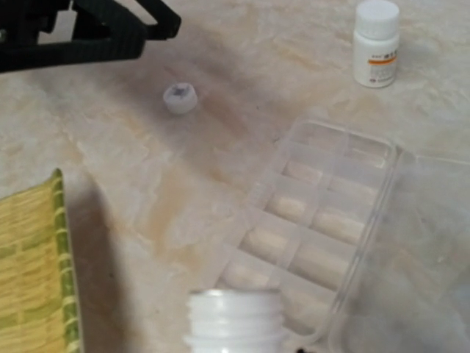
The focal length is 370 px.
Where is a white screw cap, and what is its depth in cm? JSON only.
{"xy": [180, 97], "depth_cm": 28.6}
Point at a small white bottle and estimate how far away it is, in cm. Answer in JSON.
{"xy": [377, 16], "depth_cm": 22.5}
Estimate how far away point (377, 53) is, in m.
0.241
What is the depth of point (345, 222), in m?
0.205
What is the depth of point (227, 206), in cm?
22.8
